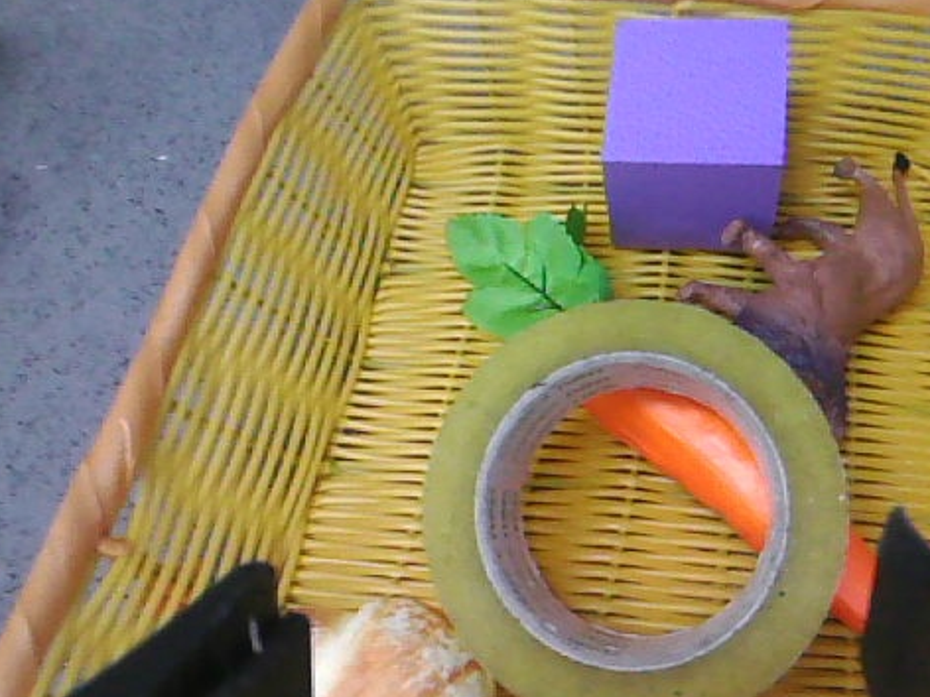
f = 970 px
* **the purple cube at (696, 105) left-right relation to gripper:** right
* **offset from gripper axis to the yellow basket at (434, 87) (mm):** left 56; up 36
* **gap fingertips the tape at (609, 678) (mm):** 135
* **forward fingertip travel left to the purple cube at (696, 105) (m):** 0.23
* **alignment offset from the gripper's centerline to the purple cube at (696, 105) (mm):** right 40; up 37
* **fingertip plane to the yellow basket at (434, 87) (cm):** 30
